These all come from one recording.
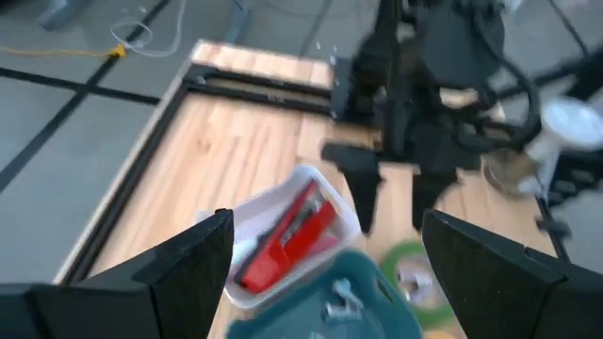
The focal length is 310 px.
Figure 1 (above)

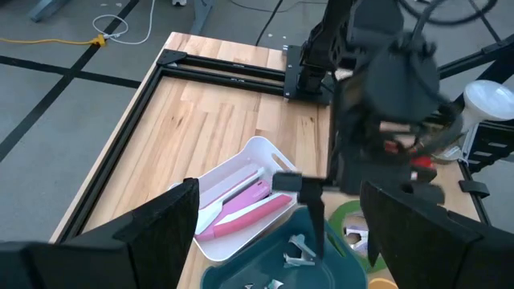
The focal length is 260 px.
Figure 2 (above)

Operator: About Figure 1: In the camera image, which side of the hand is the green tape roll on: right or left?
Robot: Right.
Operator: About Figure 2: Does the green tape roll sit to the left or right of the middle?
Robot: Right.
